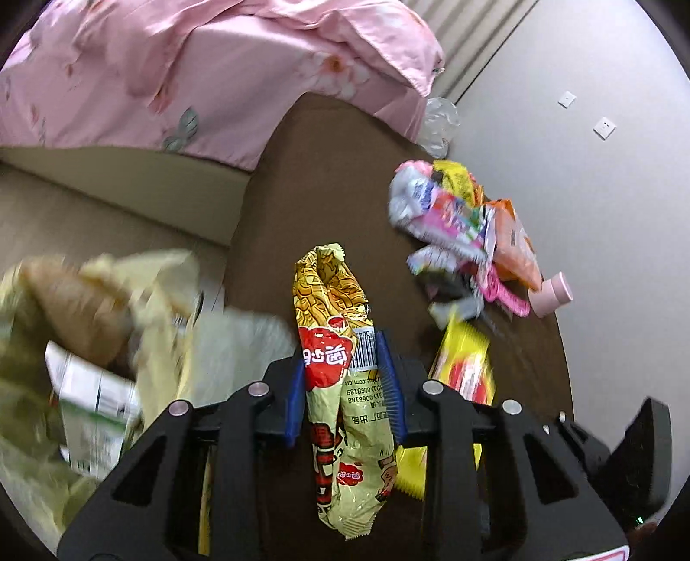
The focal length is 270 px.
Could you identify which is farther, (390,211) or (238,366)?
(390,211)

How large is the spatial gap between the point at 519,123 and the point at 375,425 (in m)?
1.559

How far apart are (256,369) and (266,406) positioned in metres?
0.044

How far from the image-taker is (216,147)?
40.6 cm

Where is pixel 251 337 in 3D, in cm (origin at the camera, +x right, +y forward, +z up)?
(-4.4, 11.9, -2.7)

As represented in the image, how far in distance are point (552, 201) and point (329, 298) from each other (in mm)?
1104

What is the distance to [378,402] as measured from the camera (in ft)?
0.337

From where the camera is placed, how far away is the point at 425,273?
20.6 cm

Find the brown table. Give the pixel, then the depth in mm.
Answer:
[328,172], 214 mm

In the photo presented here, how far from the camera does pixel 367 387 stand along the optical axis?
104mm

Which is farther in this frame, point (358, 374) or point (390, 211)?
point (390, 211)

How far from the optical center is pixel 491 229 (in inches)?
8.77

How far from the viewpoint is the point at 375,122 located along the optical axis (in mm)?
320

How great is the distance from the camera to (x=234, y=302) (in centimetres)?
12.9

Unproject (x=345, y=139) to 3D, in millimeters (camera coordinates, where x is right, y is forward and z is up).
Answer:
(0, 256, 150)

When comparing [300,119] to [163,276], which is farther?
[300,119]

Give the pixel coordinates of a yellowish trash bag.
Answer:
[94, 328]

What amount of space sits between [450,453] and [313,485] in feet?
0.287

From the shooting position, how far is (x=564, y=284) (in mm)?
291
